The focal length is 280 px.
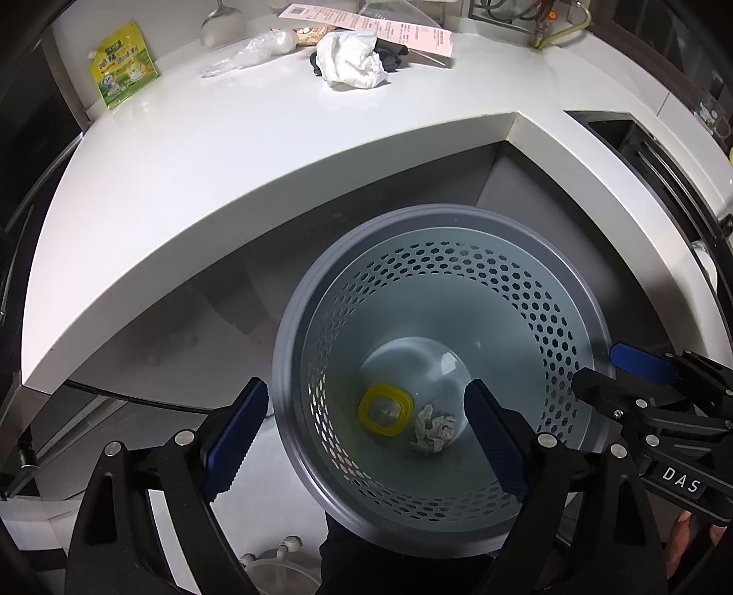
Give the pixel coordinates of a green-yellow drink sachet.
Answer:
(123, 63)

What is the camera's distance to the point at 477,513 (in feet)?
0.526

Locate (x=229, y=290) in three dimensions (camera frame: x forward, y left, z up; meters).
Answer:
(0.207, 0.110, 0.012)

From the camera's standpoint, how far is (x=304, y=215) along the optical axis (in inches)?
7.53

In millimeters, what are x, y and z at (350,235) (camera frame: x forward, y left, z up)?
(200, 12, 52)

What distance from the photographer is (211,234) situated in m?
0.135

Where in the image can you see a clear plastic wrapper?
(249, 50)

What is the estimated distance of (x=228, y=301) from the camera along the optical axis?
217 millimetres

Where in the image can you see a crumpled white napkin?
(352, 60)

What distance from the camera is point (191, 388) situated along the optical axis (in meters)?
0.296

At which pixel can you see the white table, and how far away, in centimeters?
[228,151], 14.7 centimeters

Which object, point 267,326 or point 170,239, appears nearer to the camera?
point 170,239

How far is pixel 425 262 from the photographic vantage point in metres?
0.266

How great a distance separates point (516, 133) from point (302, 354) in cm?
26.5

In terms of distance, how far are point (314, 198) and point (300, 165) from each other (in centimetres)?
2.7

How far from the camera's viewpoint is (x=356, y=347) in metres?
0.334

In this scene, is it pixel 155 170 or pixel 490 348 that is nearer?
pixel 155 170

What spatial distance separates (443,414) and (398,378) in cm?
8.5

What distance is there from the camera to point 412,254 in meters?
0.251

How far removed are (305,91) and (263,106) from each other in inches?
1.50

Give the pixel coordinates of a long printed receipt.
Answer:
[380, 27]

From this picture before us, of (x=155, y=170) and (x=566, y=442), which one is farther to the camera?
(x=566, y=442)

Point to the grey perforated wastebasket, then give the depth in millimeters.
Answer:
[526,284], 241 millimeters
